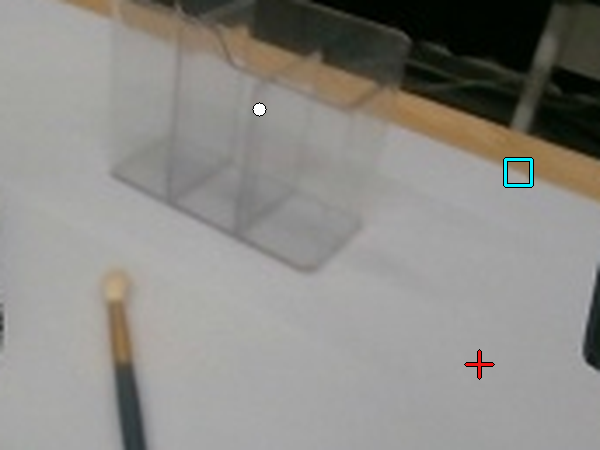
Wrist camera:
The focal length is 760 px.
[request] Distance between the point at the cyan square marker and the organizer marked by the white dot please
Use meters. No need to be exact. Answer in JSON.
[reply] {"estimate_m": 0.21}
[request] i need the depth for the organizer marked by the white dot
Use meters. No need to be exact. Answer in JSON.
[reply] {"estimate_m": 0.32}
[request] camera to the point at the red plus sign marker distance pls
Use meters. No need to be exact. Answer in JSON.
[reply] {"estimate_m": 0.32}
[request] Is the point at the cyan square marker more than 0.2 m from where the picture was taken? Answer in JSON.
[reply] {"estimate": true}
